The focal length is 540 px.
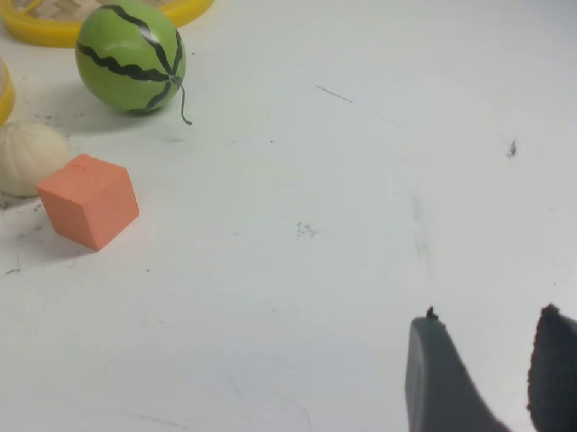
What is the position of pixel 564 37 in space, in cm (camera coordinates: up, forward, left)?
(15.0, 47.0, -23.2)

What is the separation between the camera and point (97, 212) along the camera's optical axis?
29.4 centimetres

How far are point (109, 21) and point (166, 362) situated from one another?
234 mm

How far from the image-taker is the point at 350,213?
0.322 m

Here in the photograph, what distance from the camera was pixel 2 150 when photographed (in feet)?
1.055

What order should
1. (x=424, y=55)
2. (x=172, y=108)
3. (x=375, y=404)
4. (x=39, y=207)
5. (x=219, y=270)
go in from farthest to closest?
(x=424, y=55) > (x=172, y=108) > (x=39, y=207) > (x=219, y=270) > (x=375, y=404)

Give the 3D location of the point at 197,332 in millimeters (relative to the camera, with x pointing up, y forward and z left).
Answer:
(-57, 265, 45)

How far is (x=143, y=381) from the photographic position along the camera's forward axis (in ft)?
0.806

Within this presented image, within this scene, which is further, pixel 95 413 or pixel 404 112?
pixel 404 112

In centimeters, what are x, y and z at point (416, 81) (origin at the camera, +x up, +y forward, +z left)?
(10.5, 42.9, -9.9)

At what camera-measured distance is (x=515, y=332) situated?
0.844ft

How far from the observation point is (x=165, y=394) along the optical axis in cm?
24.1

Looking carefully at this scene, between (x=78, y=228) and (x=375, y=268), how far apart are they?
164mm

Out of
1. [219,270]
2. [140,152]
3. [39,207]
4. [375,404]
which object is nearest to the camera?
[375,404]

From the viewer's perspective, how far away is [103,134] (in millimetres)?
395

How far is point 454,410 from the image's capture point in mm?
81

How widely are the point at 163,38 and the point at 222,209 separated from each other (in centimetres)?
13.2

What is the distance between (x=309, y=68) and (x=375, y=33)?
0.084m

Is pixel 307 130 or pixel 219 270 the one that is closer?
pixel 219 270

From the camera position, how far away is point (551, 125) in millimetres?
377

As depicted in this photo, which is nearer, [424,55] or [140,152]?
[140,152]

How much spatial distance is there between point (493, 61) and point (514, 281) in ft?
0.768

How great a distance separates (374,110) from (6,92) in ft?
0.914
